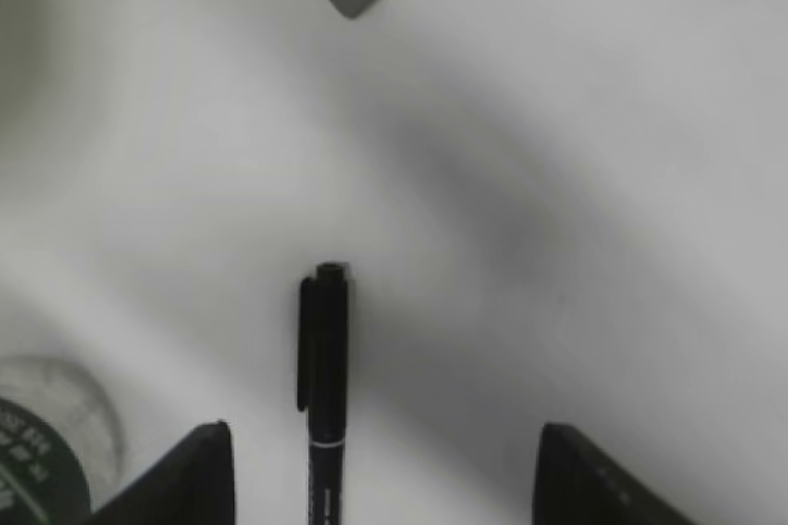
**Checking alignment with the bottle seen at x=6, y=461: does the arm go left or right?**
Confirmed: left.

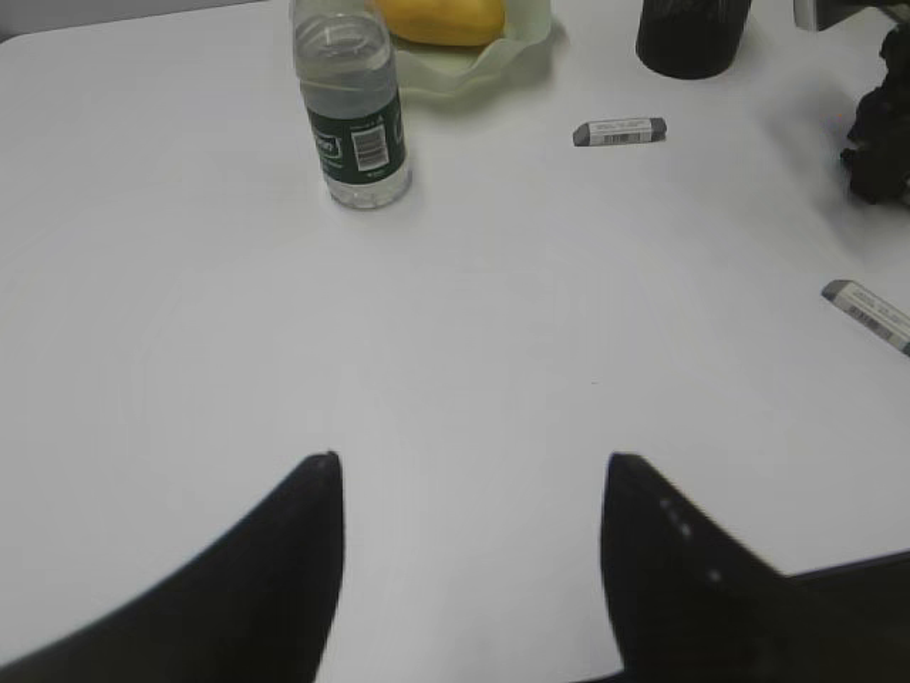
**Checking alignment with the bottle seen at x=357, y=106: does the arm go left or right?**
Confirmed: left.

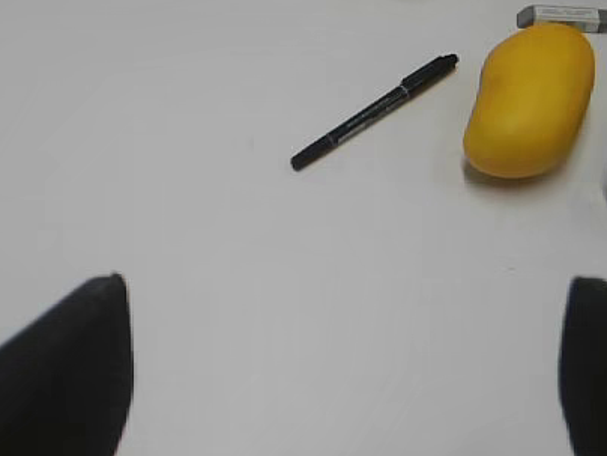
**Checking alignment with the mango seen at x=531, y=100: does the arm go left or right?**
Confirmed: right.

